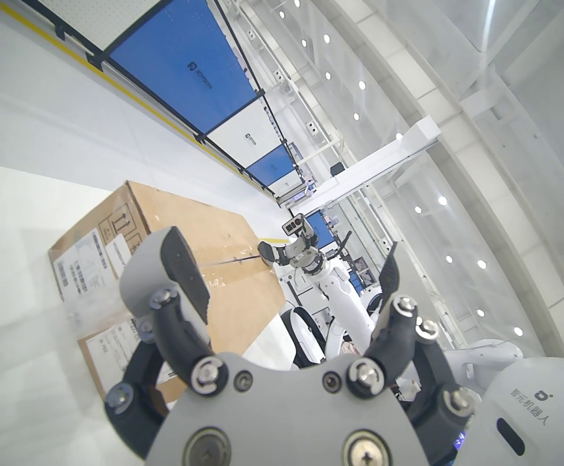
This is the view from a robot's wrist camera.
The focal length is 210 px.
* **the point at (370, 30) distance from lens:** 392.4 cm.
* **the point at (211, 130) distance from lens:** 299.7 cm.
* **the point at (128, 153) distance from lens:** 152.1 cm.
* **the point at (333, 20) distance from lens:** 439.7 cm.
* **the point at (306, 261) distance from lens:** 50.2 cm.
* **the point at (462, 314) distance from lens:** 596.1 cm.
